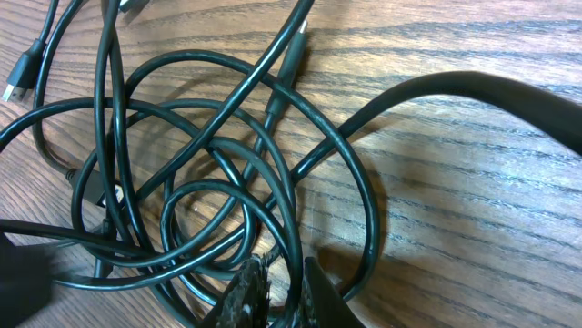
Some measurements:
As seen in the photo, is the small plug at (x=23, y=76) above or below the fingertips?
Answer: The small plug at (x=23, y=76) appears above the fingertips in the photo.
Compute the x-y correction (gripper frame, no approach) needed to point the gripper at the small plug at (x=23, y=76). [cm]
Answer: Move 19cm to the left and 4cm up.
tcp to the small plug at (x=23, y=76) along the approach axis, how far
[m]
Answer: About 0.14m.
